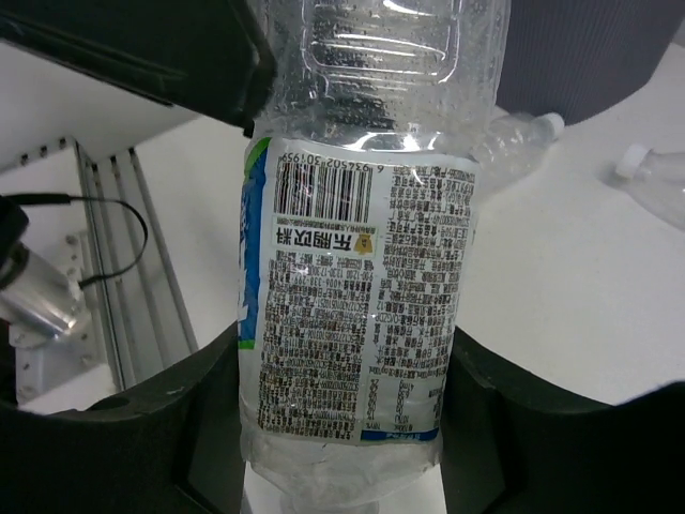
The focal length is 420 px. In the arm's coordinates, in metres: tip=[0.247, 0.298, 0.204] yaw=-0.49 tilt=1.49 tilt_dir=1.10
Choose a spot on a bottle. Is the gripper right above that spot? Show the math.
Bottle: at (358, 218)
Going straight down, the gripper lands at: (342, 325)
Error right in the image ≈ 0.014 m
Error up in the image ≈ -0.004 m
Image right, in the arm's axes = (cos(yaw), sin(yaw)) = (cos(-0.49), sin(-0.49)) = (0.882, -0.471)
Image up, in the arm's axes = (-sin(yaw), cos(yaw)) = (0.471, 0.882)
Move = error right × image right + error up × image up = 0.014 × (0.882, -0.471) + (-0.004) × (0.471, 0.882) = (0.010, -0.010) m
Target = tip + move = (0.247, 0.298) + (0.010, -0.010) = (0.257, 0.288) m
Distance to move = √(0.010² + (-0.010)²) = 0.014 m
Lined up (within 0.02 m)? 0.014 < 0.02, so yes
